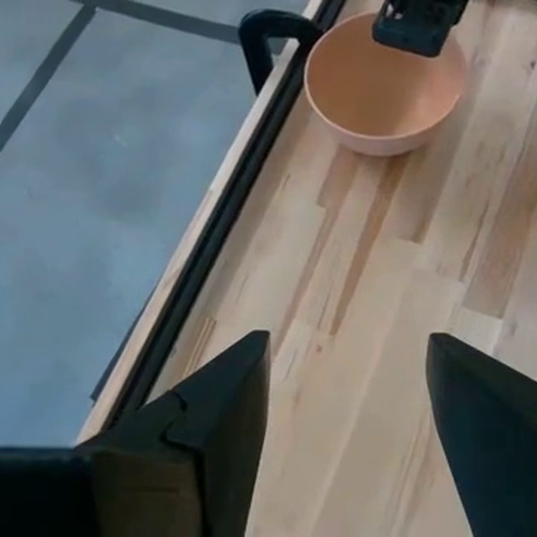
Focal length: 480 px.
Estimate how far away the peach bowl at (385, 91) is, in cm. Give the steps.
Actual size ≈ 14.8 cm
Opposite edges: (306, 63), (452, 110)
Size in the image = √((452 − 306)² + (110 − 63)²) = 153 px
Distance from the camera = focal length × actual size / size in the image = 480 × 14.8 / 153 = 46.4 cm
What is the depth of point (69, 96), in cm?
170.8
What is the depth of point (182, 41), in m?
1.740
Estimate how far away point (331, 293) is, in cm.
46.1
